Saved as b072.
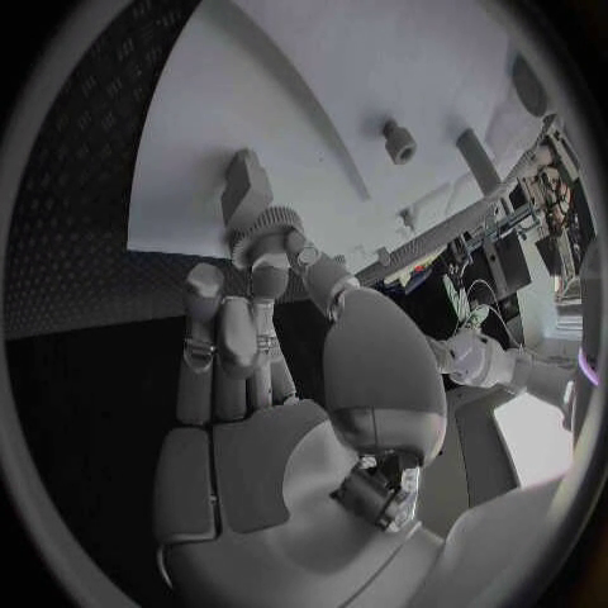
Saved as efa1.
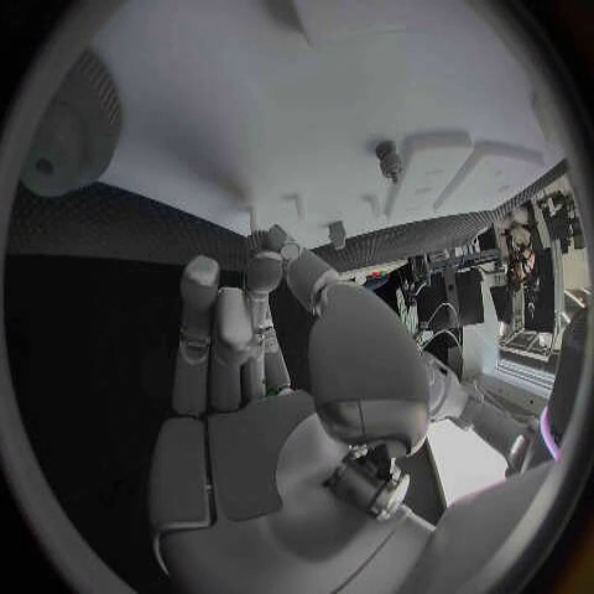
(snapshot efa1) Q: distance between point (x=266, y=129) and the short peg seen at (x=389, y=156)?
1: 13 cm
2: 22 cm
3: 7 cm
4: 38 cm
3

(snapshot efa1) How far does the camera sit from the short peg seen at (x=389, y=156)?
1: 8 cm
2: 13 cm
1

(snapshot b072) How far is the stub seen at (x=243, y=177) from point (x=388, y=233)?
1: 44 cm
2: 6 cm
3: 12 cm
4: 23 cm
4

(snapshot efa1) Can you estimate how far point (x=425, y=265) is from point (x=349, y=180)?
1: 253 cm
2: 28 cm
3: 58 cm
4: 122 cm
4

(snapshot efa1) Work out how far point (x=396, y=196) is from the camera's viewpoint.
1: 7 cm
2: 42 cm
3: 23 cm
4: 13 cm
4

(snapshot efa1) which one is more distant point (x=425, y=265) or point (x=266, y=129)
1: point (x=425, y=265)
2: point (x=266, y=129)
1

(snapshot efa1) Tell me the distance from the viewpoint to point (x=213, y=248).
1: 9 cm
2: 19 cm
2

